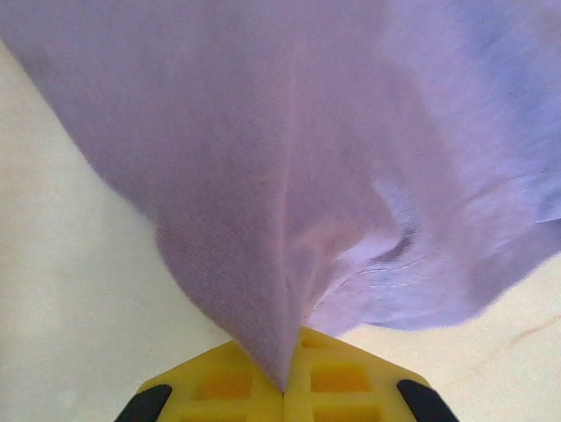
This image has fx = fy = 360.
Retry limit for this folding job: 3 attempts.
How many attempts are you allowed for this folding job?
You are allowed 3 attempts.
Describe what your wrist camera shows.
A piece of soft purple fabric, possibly a garment, is spread over a pale surface and fills most of the view. At the bottom edge, your yellow gripper fingers with black parts at their sides meet at a pointed corner of the fabric.
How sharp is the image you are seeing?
The image is somewhat soft and grainy, with little fine detail.
Please tell me the depth of the point at 232,284 as seen from the camera. Use inches. Return JSON.
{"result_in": 3.4}
How far is the point at 242,365 from me, looking through this camera? Use inches. Return JSON.
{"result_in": 2.8}
What's the camera depth reading for the point at 4,172? Use inches. Return JSON.
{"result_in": 3.4}
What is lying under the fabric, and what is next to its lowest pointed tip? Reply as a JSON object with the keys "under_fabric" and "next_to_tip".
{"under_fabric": "pale surface", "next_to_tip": "yellow gripper fingers"}
how far the point at 232,284 from the point at 289,156
Use inches. Return JSON.
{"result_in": 1.5}
